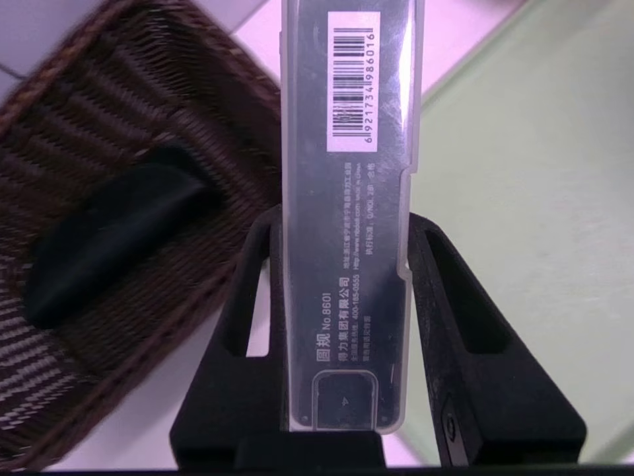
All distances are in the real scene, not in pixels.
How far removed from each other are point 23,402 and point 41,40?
0.790 ft

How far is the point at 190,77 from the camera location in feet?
1.09

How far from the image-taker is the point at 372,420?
99 millimetres

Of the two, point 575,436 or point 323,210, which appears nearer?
point 575,436

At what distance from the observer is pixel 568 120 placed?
1.031 ft

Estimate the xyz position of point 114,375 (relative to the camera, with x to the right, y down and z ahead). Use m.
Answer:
(-0.119, 0.081, 0.246)

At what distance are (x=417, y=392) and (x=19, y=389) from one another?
281 mm

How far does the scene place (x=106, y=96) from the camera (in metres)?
0.31

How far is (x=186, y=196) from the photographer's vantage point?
12.29 inches

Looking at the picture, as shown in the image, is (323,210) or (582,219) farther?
(582,219)

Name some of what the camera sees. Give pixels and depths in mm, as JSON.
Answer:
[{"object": "translucent grey plastic case", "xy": [347, 232], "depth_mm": 93}, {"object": "folded black cloth", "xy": [109, 232], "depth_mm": 315}]

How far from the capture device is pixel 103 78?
29.7 centimetres

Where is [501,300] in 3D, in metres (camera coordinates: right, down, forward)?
(0.133, 0.045, 0.306)

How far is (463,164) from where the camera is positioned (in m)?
0.32

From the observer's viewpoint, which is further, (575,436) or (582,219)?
(582,219)

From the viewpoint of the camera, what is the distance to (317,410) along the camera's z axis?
0.10 meters

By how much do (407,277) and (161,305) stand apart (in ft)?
0.94

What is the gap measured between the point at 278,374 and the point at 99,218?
30.2 centimetres
